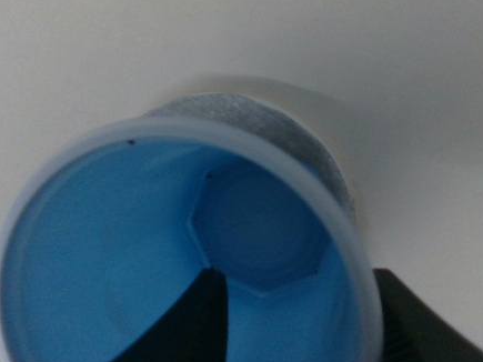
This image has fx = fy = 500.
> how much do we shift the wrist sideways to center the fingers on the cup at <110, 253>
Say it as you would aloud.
Left: five centimetres
